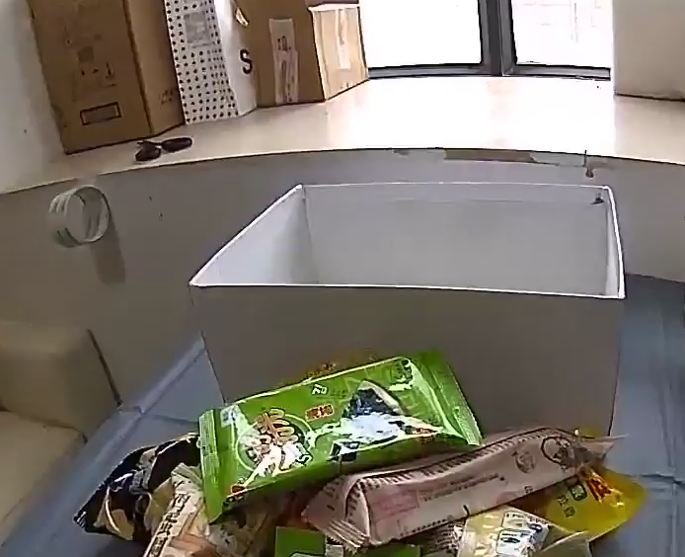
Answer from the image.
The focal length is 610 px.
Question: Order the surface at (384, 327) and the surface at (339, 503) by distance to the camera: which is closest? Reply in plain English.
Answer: Pretty sure it's the surface at (339, 503).

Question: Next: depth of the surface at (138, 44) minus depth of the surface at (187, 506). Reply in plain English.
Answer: Around 0.612 m deeper.

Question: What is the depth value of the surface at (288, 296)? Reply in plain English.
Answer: The camera is 0.391 m from the surface at (288, 296).

